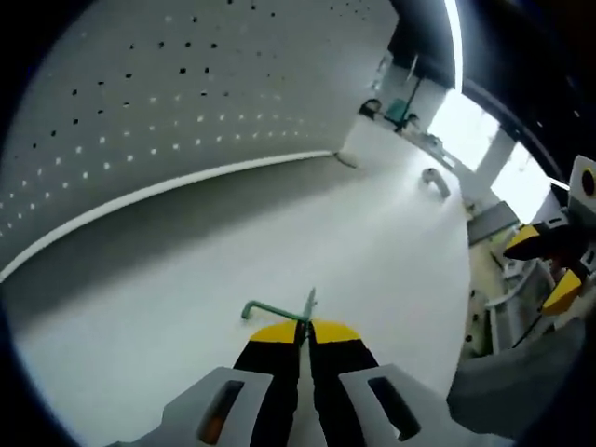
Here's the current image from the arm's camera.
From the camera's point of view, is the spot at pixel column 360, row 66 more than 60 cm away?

no

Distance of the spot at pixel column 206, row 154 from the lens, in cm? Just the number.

19.4

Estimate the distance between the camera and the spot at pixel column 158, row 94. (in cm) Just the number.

10.7

